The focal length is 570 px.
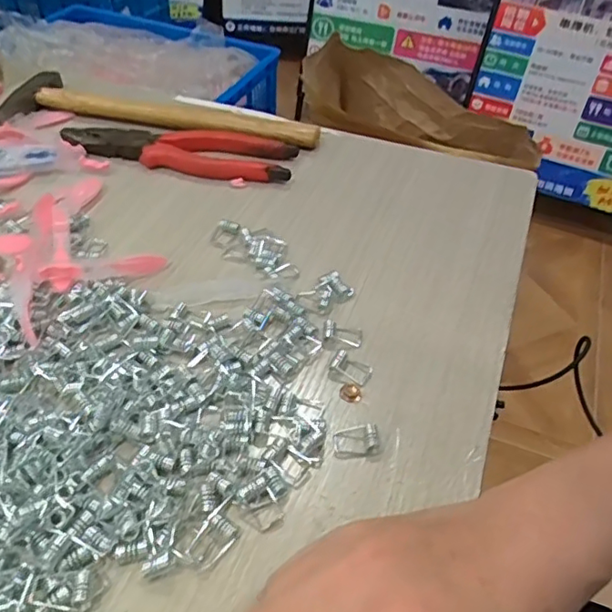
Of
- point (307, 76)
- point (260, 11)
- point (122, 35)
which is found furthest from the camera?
point (260, 11)

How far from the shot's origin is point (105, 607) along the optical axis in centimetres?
23.1

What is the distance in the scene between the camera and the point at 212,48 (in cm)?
147.0

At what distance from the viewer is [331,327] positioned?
33.1 cm

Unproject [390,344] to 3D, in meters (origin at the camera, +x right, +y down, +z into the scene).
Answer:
(0.049, 0.023, 0.333)

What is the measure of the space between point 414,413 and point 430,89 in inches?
32.48

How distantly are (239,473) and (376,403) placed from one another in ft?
0.264

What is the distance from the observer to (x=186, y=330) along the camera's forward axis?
329 millimetres

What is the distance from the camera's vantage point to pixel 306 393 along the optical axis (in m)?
0.303

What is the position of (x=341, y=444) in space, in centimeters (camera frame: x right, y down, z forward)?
(1.8, 6.9, 28.4)

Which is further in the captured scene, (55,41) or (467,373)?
(55,41)

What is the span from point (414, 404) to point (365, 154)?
248 mm

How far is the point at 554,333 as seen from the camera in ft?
4.453

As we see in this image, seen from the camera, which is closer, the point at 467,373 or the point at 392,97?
the point at 467,373

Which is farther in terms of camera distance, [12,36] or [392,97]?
[12,36]

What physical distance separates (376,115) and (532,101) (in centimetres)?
66.7

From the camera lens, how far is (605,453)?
261mm

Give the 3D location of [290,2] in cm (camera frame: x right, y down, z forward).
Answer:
(-6.0, -121.3, 228.0)

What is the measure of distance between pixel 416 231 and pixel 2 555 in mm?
301

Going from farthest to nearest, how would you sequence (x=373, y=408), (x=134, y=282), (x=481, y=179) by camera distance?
(x=481, y=179)
(x=134, y=282)
(x=373, y=408)

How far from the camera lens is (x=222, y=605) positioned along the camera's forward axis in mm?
234

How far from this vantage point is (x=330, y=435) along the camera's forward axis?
0.287 meters

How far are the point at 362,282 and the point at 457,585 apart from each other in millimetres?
208
